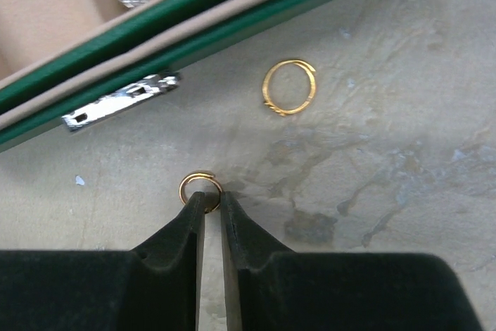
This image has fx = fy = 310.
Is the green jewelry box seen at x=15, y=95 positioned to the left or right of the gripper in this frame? Left.
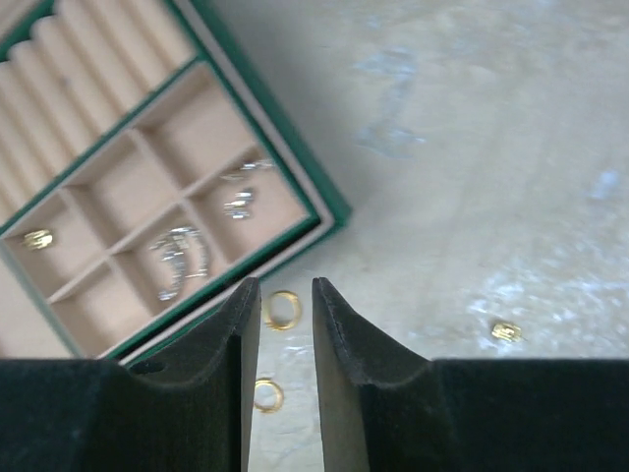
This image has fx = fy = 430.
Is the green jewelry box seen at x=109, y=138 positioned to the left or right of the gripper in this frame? Left.
